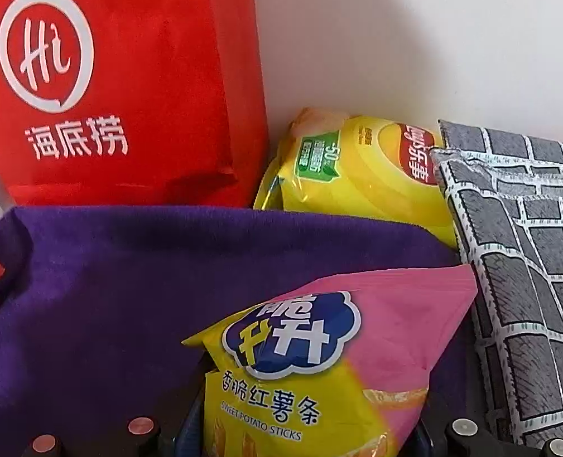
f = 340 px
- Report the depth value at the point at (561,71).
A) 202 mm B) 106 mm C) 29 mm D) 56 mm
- A
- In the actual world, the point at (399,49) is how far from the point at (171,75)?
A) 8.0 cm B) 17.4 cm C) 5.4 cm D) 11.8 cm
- B
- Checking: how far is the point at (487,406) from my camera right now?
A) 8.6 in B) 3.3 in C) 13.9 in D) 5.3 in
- D
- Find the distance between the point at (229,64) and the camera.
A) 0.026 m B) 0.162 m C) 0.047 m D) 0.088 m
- B
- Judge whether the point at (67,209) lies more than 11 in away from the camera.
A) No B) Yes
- A
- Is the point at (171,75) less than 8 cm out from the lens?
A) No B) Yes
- A
